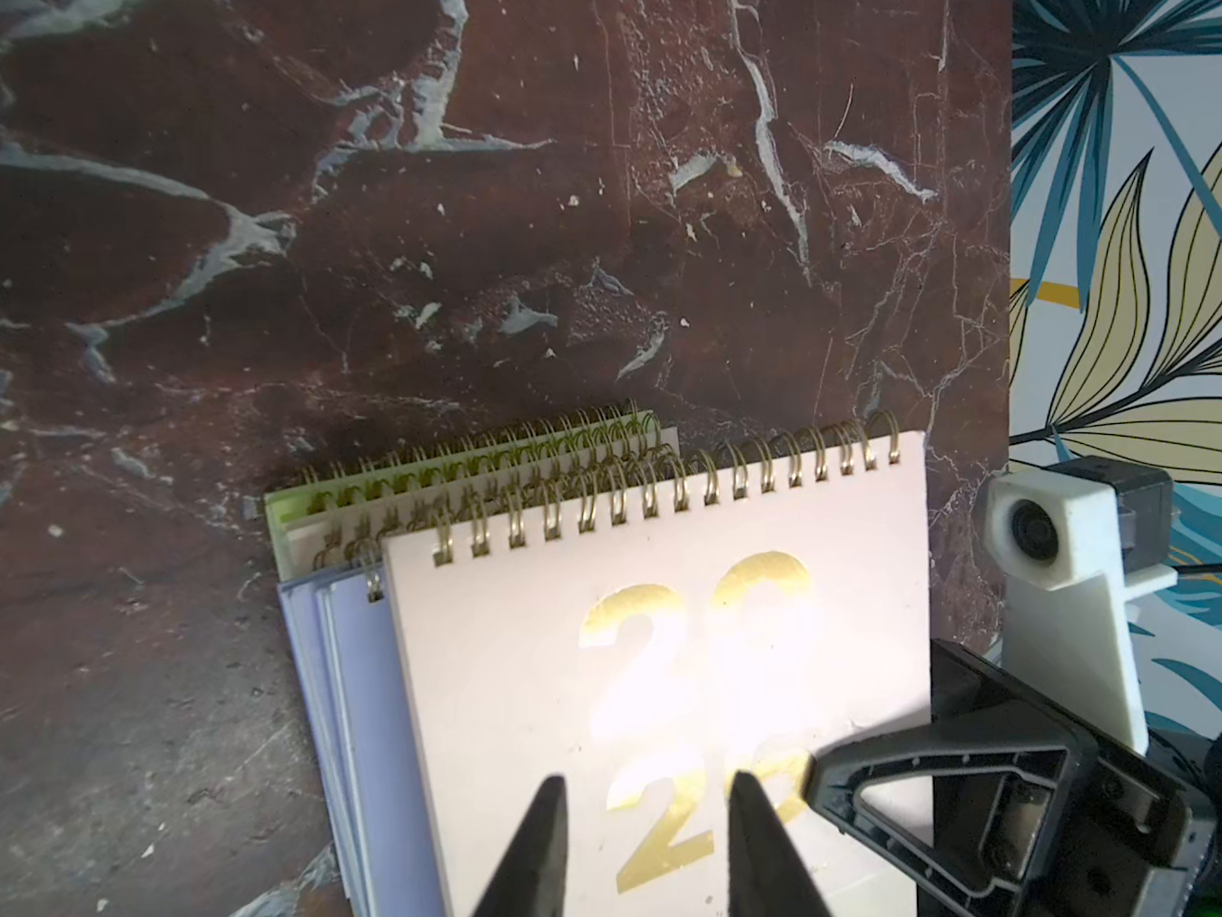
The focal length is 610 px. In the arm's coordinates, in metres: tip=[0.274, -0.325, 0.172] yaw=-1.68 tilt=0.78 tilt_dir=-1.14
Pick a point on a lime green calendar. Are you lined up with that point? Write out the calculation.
Lime green calendar: at (282, 516)
Spot straight below the gripper: (483, 671)
Gap right in the image ≈ -0.025 m
Gap up in the image ≈ 0.024 m
Image right, in the arm's axes = (cos(yaw), sin(yaw)) = (cos(-1.68), sin(-1.68)) = (-0.109, -0.994)
Image up, in the arm's axes = (-sin(yaw), cos(yaw)) = (0.994, -0.109)
Move = gap right × image right + gap up × image up = -0.025 × (-0.109, -0.994) + 0.024 × (0.994, -0.109) = (0.027, 0.022) m
New position = tip + move = (0.274, -0.325) + (0.027, 0.022) = (0.301, -0.303) m
Distance to move = √(0.027² + 0.022²) = 0.035 m
Lined up (within 0.02 m)? 0.035 ≥ 0.02, so no
